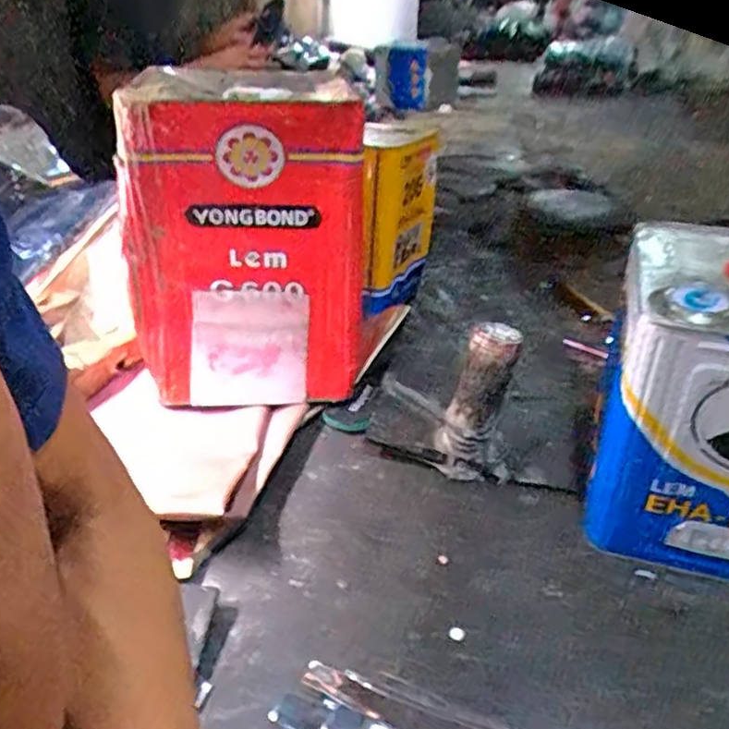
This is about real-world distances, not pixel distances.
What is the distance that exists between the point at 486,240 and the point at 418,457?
24.25 inches

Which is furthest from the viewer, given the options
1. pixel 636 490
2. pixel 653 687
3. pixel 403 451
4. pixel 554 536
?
pixel 403 451

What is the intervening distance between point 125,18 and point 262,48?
1.26 metres

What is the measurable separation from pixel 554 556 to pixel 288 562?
26.4 cm

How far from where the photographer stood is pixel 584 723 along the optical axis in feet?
1.69

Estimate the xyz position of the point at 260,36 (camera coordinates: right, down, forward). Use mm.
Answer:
(-303, -952, 1900)

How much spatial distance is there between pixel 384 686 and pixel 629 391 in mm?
318

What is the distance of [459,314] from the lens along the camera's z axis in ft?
3.18

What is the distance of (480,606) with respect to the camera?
24.20 inches

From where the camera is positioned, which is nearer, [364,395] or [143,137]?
[143,137]

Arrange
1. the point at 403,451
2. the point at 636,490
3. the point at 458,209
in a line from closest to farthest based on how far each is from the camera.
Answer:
the point at 636,490 → the point at 403,451 → the point at 458,209

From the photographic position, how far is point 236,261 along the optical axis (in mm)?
735

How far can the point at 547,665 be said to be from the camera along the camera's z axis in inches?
21.99

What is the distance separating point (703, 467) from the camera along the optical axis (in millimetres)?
560

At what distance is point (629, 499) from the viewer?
610mm

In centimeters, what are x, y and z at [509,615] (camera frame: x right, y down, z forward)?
(13.4, 23.2, 60.4)

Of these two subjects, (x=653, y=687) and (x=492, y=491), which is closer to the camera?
(x=653, y=687)

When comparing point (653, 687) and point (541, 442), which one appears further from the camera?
point (541, 442)

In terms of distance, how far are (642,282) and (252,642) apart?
49.3 cm

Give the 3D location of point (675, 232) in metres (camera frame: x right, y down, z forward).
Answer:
(0.297, -0.126, 0.625)

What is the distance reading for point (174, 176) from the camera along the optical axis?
0.67 m

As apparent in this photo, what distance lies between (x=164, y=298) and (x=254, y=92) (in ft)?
0.82

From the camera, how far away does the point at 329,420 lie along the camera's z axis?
31.77 inches
